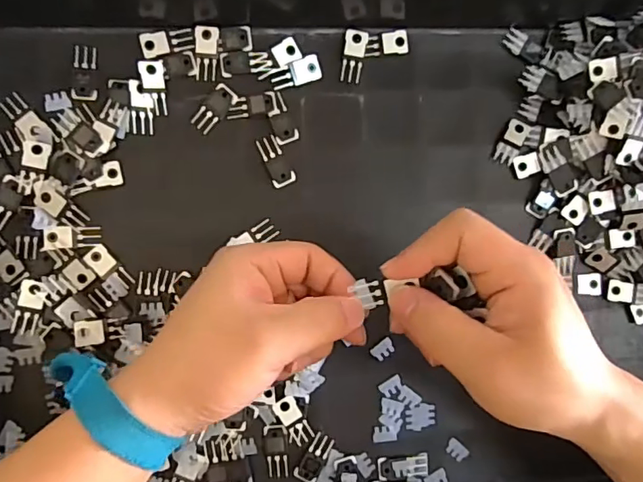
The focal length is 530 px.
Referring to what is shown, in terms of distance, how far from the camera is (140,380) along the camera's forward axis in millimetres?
238

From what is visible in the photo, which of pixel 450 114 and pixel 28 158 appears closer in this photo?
pixel 28 158

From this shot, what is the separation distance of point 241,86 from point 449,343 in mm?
227

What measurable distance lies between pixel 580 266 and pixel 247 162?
25.2 centimetres

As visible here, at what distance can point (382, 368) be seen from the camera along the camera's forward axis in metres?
0.365

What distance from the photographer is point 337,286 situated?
27.6 cm

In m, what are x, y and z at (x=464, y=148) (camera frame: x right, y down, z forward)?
(0.101, -0.065, 0.380)

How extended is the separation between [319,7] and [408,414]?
28.8 centimetres

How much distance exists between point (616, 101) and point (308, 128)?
0.206m

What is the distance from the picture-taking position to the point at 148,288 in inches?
13.63

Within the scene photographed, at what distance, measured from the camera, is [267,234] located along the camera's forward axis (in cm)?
36.2

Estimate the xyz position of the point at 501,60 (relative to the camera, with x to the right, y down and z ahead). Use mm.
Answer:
(130, -130, 393)

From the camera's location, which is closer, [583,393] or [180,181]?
[583,393]

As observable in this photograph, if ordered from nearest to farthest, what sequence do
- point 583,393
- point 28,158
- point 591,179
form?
1. point 583,393
2. point 28,158
3. point 591,179

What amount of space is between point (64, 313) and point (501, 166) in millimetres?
313

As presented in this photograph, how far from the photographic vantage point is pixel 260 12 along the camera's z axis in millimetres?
369

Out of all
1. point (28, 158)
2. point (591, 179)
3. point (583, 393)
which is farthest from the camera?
point (591, 179)

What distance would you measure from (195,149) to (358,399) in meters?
0.205

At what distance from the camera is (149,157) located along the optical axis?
358 millimetres

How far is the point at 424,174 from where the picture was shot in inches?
14.81

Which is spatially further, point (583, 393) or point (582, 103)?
point (582, 103)

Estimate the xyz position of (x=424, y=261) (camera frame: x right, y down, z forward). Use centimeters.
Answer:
(4.9, 1.0, 25.2)

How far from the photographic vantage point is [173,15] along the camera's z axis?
1.185ft
